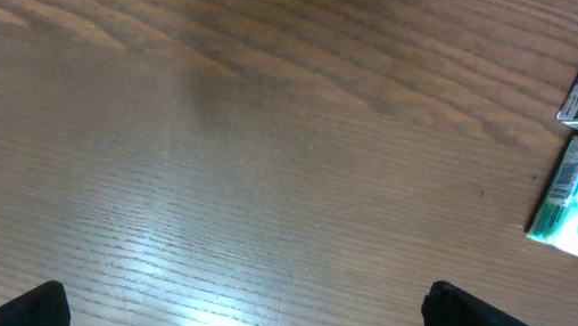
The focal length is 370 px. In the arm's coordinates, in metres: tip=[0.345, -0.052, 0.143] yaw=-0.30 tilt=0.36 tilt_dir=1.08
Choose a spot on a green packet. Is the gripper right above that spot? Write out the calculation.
Green packet: at (567, 227)
Spot straight below the gripper: (225, 199)
Offset right in the image ≈ 0.218 m
Offset up in the image ≈ -0.014 m
Image right, in the arm's axes = (cos(yaw), sin(yaw)) = (cos(-0.30), sin(-0.30)) = (0.955, -0.296)
Image up, in the arm's axes = (-sin(yaw), cos(yaw)) = (0.296, 0.955)
Move = offset right × image right + offset up × image up = 0.218 × (0.955, -0.296) + (-0.014) × (0.296, 0.955) = (0.204, -0.078) m
New position = tip + move = (0.345, -0.052) + (0.204, -0.078) = (0.549, -0.130) m
Distance to move = √(0.204² + (-0.078)²) = 0.218 m
Lined up (within 0.02 m)? 0.218 ≥ 0.02, so no
